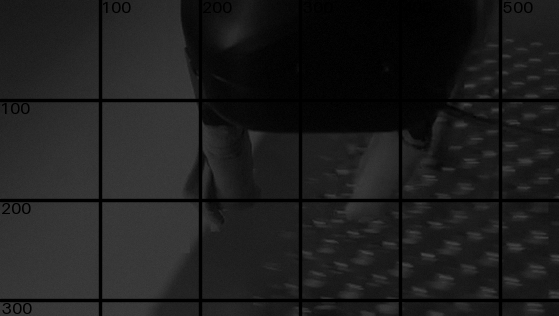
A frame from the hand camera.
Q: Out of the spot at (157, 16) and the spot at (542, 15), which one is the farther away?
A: the spot at (157, 16)
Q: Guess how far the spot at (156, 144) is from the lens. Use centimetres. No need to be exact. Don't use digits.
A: twenty-eight centimetres
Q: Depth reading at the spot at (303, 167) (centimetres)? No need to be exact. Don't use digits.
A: twenty-six centimetres
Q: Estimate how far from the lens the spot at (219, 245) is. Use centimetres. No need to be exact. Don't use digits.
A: twenty-three centimetres
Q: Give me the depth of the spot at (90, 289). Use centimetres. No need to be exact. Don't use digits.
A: twenty-two centimetres
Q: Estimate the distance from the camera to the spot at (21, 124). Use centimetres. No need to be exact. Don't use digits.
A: thirty-two centimetres
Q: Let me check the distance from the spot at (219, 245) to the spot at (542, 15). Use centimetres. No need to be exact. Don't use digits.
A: thirty-two centimetres
